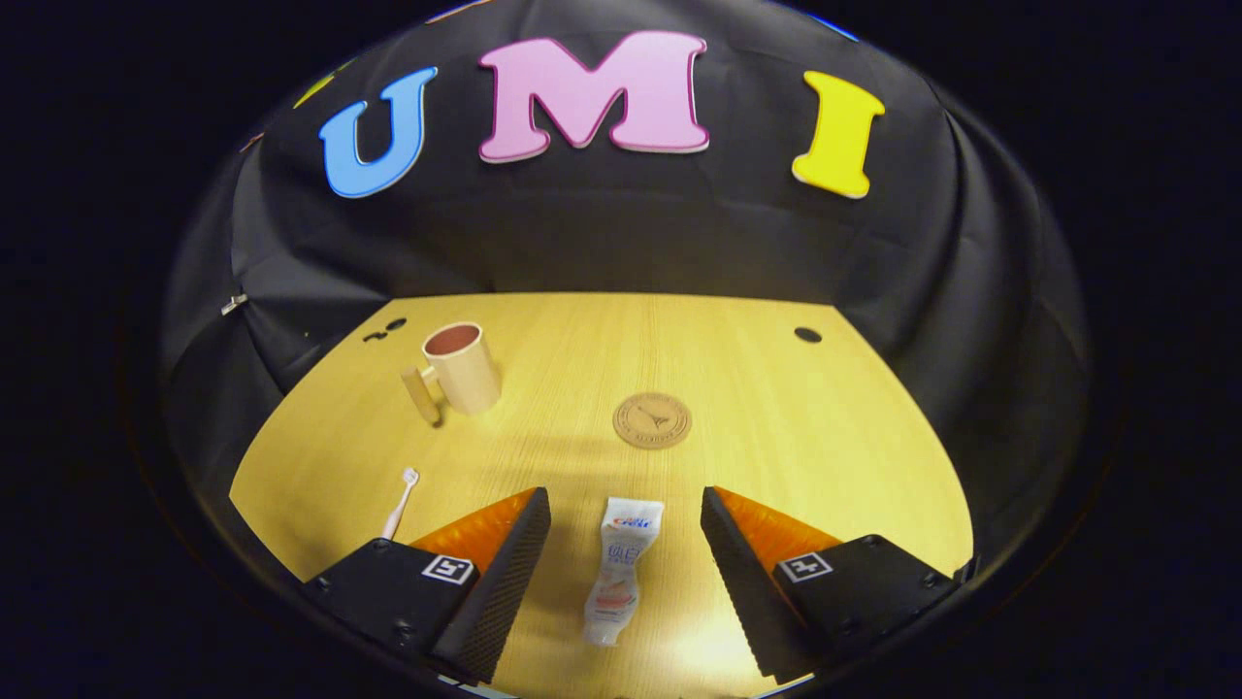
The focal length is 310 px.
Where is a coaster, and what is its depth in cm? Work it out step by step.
Position in the image: (652, 420)
Endpoints: (613, 421), (691, 421)
Size in pixels = 691 - 613 = 78 px
Actual size ~ 9.0 cm
Depth = focal length * actual size / size in pixels = 310 * 9.0 / 78 = 35.8 cm
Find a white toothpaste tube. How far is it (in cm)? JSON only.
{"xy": [619, 570], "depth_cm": 20.2}
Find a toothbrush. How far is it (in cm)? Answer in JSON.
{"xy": [392, 523], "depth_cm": 20.7}
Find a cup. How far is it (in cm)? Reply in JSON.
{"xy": [462, 368], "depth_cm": 32.0}
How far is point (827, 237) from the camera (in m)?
0.472
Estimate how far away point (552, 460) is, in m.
0.305
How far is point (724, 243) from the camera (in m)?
0.521
